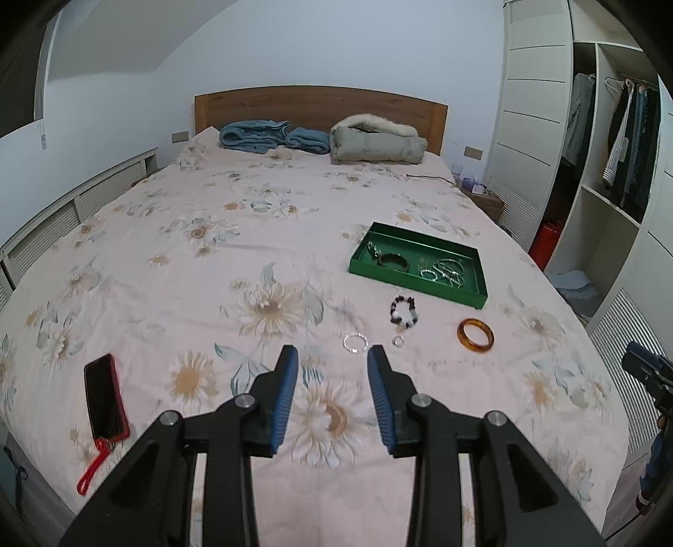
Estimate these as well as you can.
What's the camera's distance to the spot at (342, 329)? Report lengths in cm. -> 41.5
I'm trying to figure out if the spot at (224, 156) or the spot at (530, 407) is closer to the camera. Which? -> spot at (530, 407)
Compute the norm of the vector from the spot at (376, 281) to the spot at (130, 266). Report lengths in cm. -> 59.4
Estimate how far from the lens the spot at (301, 123) is. Report lengths in cm. -> 155.7
Tell me how far it is between the spot at (224, 156) and the spot at (342, 329). Report lengths in cm. -> 135.4
